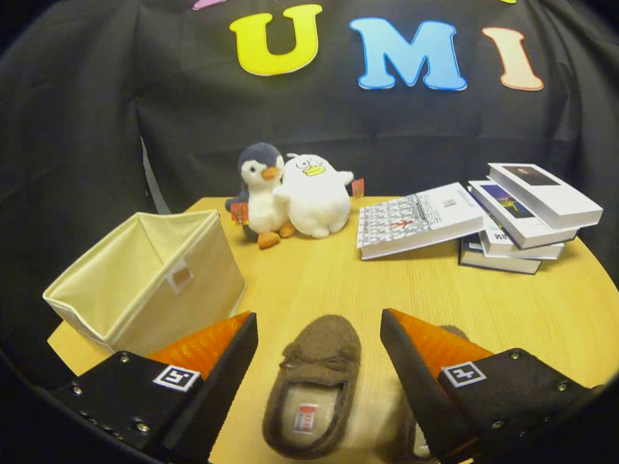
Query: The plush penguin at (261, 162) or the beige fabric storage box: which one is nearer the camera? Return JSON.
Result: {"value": "beige fabric storage box"}
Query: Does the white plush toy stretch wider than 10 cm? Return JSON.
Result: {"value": true}
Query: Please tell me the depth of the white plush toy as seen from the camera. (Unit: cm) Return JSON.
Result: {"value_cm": 51.4}
